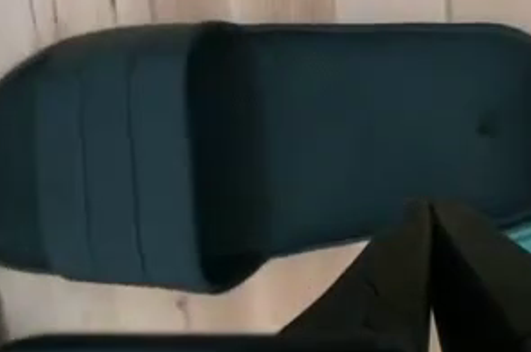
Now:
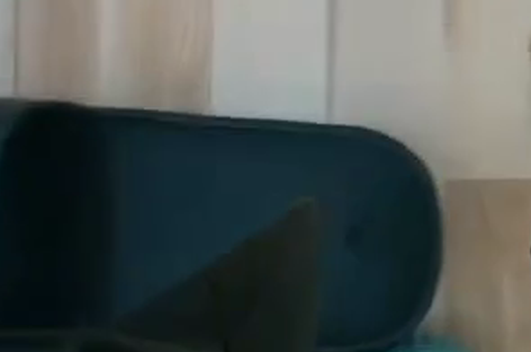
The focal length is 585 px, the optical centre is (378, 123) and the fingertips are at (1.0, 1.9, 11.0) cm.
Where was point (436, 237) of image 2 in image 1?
out of view
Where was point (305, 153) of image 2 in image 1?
[435, 50]
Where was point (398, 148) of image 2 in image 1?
[529, 40]
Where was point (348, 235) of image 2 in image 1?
[482, 125]
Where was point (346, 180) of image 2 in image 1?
[478, 74]
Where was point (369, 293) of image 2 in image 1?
[507, 170]
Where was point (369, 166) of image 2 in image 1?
[500, 58]
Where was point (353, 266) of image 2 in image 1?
[491, 149]
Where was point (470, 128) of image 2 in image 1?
out of view
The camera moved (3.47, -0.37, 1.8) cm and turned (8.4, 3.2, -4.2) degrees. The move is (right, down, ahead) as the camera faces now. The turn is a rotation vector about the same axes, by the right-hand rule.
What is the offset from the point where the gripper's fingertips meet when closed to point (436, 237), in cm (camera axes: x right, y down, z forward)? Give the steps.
In image 1: out of view, so can't triangulate
Depth by eye ≈ 19.4 cm
Right of the camera = (x - centre x) · depth / focal length = (436 - 378) · 19.4 / 585 = 1.9 cm
Down from the camera = (y - centre y) · depth / focal length = (237 - 123) · 19.4 / 585 = 3.8 cm
Offset = (right, down, depth) - fingertips = (1.9, 3.8, 19.4) - (1.0, 1.9, 11.0) = (0.9, 1.9, 8.4) cm
Is that point where the fingertips would close? no
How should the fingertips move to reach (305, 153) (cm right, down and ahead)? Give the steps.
In image 1: (435, 50)
Lens distortion: small
With the camera's turn undone = (435, 50) rotated by (-8.4, -3.2, 4.2) degrees = (404, 139)
Shift in x = 404 - 305 = 99 px
Pixels from centre = 404 - 378 = 26 px
Depth = (focal length · move right - pixels from centre · move ahead) / shift = (585 · 3.47 - 26 · 1.8) / 99 = (2029.95 - 46.8) / 99 = 1983.15 / 99 = 20.0 cm
Right of the camera = (x - centre x) · depth / focal length = (305 - 378) · 20.0 / 585 = -2.5 cm
Down from the camera = (y - centre y) · depth / focal length = (153 - 123) · 20.0 / 585 = 1.0 cm
Offset = (right, down, depth) - fingertips = (-2.5, 1.0, 20.0) - (1.0, 1.9, 11.0) = (-3.5, -0.9, 9.0) cm
Is that point where the fingertips would close? no
